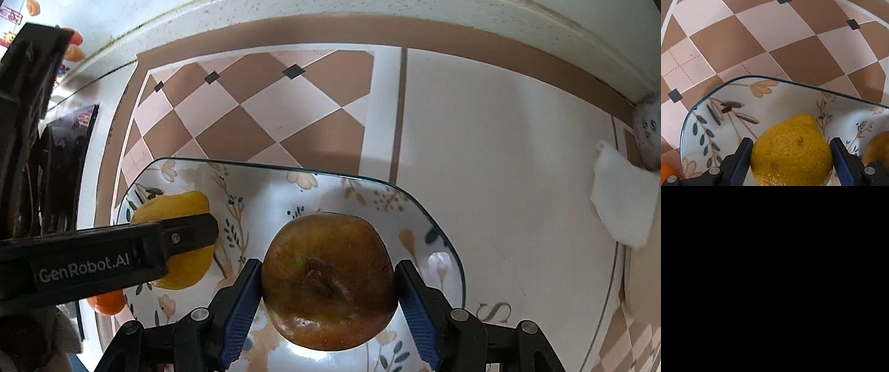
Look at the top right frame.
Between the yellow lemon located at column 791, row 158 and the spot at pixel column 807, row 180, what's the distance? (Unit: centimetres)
1.8 centimetres
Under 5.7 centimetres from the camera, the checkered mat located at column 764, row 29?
No
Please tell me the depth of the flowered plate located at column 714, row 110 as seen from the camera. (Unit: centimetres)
12.0 centimetres
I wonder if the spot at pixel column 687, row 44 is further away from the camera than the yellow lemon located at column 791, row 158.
Yes
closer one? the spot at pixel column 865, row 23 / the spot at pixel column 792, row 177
The spot at pixel column 792, row 177
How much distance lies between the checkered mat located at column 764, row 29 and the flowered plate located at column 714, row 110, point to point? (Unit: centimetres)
8.6 centimetres
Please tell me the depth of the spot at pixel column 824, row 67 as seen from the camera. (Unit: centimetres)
14.6 centimetres
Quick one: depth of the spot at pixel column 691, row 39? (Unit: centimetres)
13.2 centimetres
